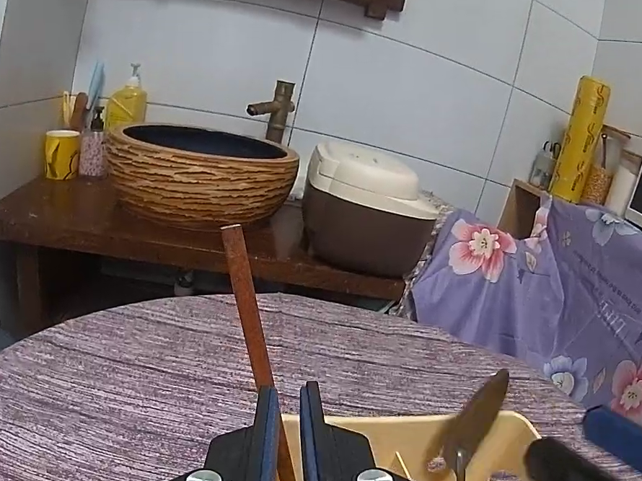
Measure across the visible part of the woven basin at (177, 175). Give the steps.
Actual size ≈ 33.2 cm
Edges: (109, 167), (290, 189)
Apparent size = √((290 − 109)² + (189 − 167)²) = 182 px
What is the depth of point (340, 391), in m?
0.44
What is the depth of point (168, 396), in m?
0.38
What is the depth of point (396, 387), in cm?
46.7
